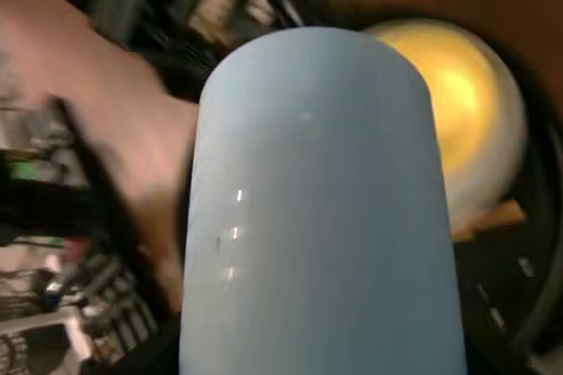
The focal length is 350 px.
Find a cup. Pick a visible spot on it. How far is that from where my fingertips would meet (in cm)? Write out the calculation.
Where the fingertips would meet: pixel (319, 322), depth ≈ 9.5 cm
Cup: pixel (318, 216), depth ≈ 6.5 cm
Forward = object depth - fingertip depth = 6.5 - 9.5 = -3.0 cm
Right of the fingertips ≈ 0.0 cm
Down from the fingertips ≈ -3.1 cm
Straight-line distance = sqrt(forward^2 + right^2 + down^2) = sqrt((-3.0)^2 + 0.0^2 + (-3.1)^2) = 4.3 cm
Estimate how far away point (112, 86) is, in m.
0.514
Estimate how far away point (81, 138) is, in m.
0.519
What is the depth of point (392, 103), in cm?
8.1
